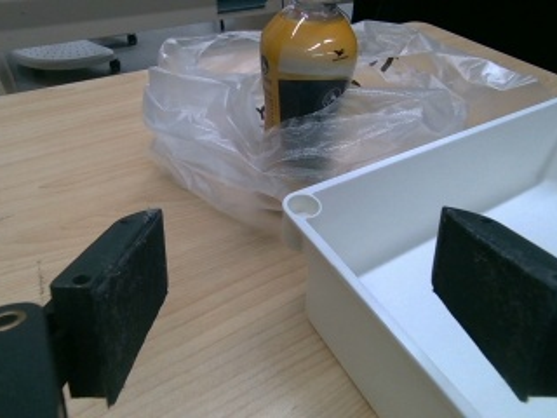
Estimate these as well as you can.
- Distance of the bottle near <308, 63> from the lens (centimetres)? No need to be exact.
- 21 centimeters
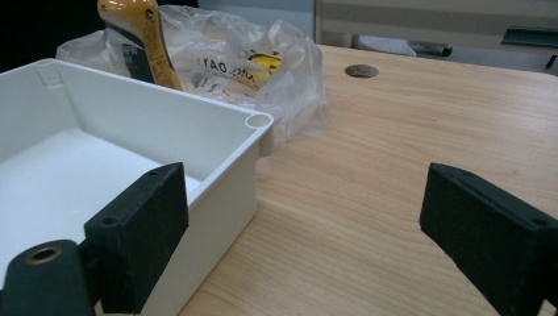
- Distance of the bottle near <140, 36> from the lens (centimetres)? No need to be exact.
- 31 centimeters
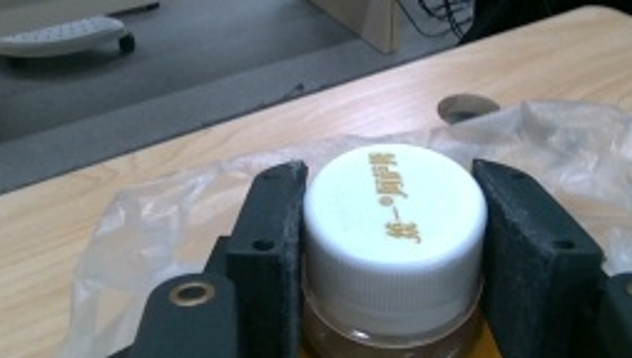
- Distance of point <381, 120> from the lens (centimetres)? No need to be exact.
- 41 centimeters
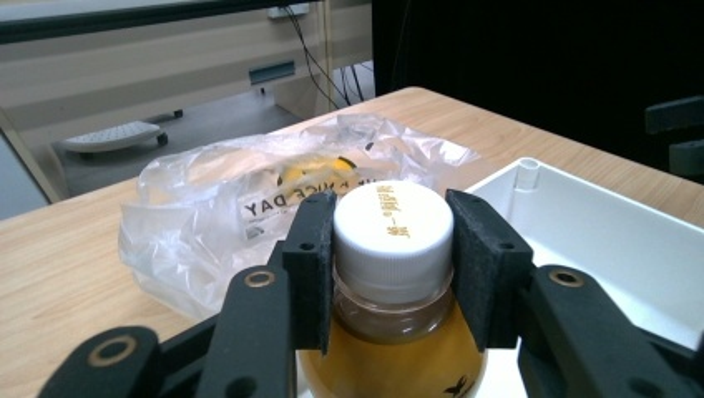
- Distance of point <191, 257> from the lens (centimetres)? No need to be exact.
- 25 centimeters
